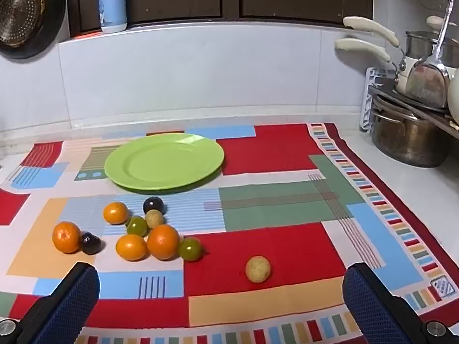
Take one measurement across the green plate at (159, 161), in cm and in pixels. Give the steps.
Physical size ≈ 21.7 cm
Edge pixels: (104, 167), (223, 155)
Apparent size = sqrt((223 - 104)^2 + (167 - 155)^2) = 120 px
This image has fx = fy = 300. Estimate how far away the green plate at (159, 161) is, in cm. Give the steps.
Depth = focal length * physical size / apparent size = 300 * 21.7 / 120 = 54.2 cm
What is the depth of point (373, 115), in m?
0.653
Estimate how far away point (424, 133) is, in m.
0.490
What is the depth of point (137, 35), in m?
0.556
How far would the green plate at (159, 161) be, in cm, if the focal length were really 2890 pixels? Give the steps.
Depth = focal length * physical size / apparent size = 2890 * 21.7 / 120 = 522.6 cm
